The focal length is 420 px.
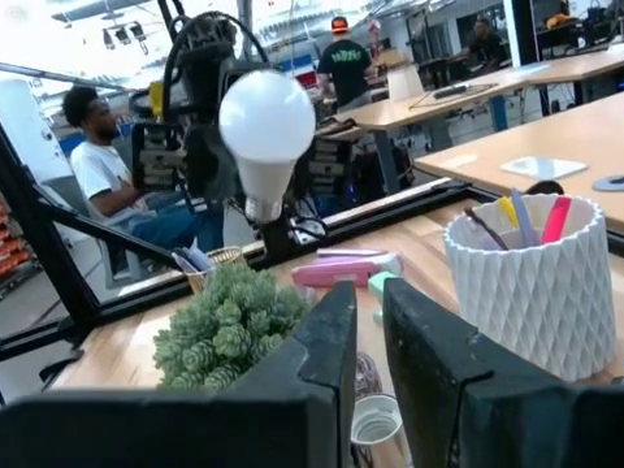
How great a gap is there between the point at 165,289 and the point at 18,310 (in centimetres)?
324.9

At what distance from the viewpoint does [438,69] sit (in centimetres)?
352.5

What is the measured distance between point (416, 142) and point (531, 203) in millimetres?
2598

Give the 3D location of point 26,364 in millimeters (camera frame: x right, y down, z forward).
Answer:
(-485, 223, 744)

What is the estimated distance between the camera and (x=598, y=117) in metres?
1.086

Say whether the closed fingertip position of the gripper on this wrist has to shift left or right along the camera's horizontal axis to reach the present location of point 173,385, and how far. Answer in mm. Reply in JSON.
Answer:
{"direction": "left", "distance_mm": 112}

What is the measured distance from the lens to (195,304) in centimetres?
34.8

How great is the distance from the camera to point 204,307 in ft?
1.115

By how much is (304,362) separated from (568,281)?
0.275m

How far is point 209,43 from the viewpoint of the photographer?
38.8cm

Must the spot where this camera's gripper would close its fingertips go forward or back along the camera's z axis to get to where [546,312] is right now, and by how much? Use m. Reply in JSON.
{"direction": "forward", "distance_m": 0.181}

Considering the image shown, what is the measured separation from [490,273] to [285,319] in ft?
0.521

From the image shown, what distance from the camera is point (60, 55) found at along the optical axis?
4.518 meters

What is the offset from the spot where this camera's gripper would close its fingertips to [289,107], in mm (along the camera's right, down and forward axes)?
(-29, -94, 147)

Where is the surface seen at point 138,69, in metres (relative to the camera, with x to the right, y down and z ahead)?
(-1.913, -1.818, 4.767)

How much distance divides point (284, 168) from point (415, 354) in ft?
0.620

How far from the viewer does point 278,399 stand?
3.6 centimetres

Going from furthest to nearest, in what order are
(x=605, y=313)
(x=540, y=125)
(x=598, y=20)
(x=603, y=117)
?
(x=598, y=20) → (x=540, y=125) → (x=603, y=117) → (x=605, y=313)

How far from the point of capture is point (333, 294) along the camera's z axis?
0.318 ft

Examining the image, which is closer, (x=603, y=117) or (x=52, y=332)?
(x=52, y=332)

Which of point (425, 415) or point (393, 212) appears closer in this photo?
point (425, 415)

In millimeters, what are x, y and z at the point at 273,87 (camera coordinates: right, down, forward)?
(-23, -88, 258)

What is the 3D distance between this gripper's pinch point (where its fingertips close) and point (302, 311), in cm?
26.2

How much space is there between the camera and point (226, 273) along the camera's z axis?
1.219 feet

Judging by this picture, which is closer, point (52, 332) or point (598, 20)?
point (52, 332)

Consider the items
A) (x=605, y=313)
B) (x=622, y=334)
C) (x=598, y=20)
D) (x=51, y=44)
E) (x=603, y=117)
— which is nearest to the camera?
(x=605, y=313)

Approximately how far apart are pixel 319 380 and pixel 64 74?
5456mm
